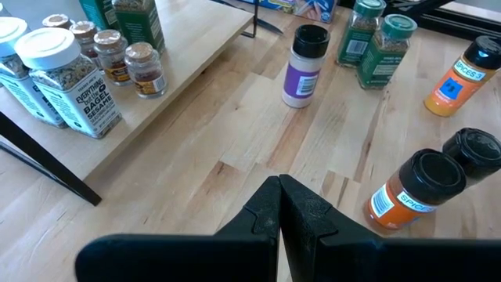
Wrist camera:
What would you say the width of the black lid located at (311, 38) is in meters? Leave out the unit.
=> 0.040
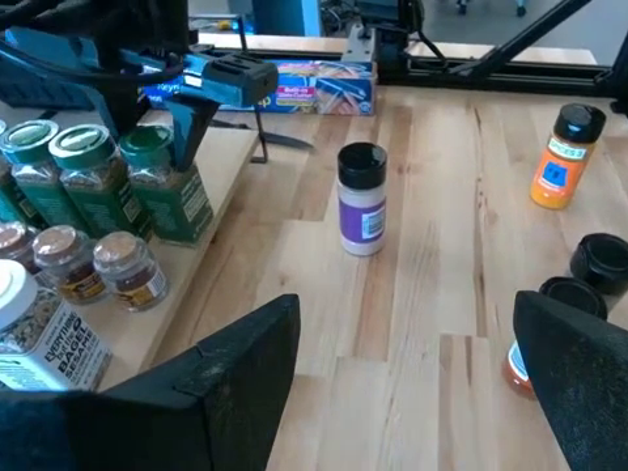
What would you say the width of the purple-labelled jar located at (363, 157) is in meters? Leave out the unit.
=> 0.043
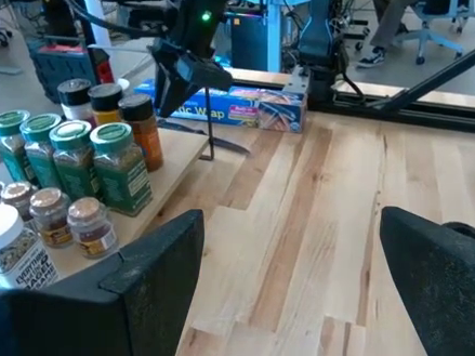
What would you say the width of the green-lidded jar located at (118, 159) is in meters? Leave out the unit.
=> 0.052
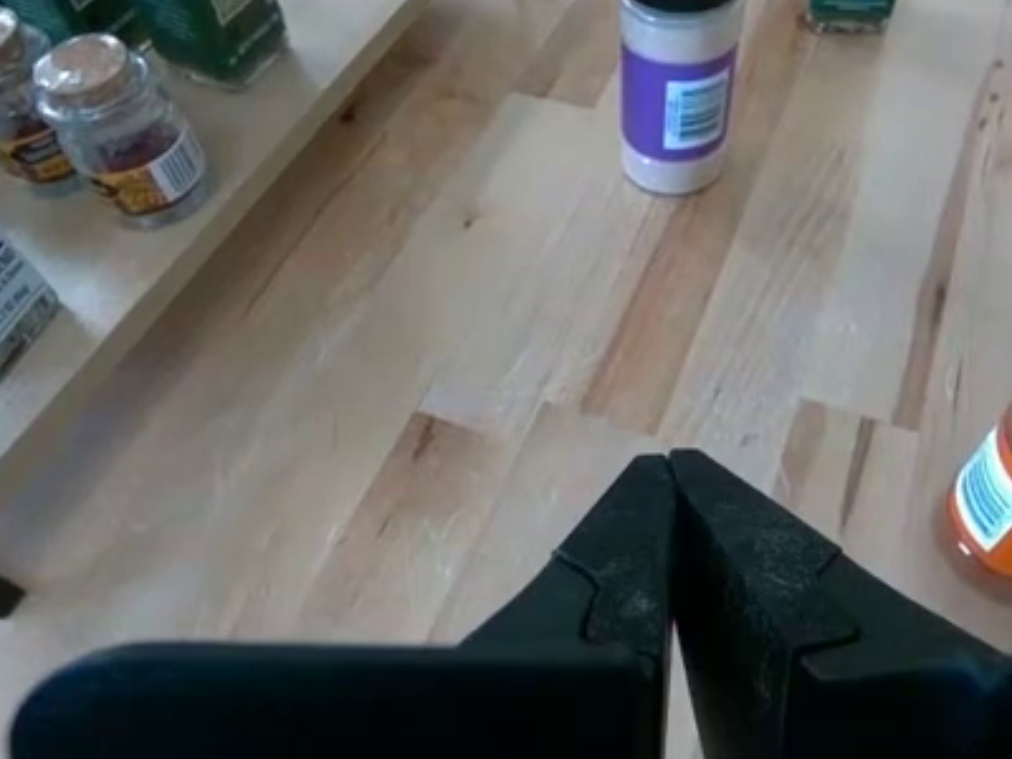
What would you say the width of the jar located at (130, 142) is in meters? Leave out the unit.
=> 0.038
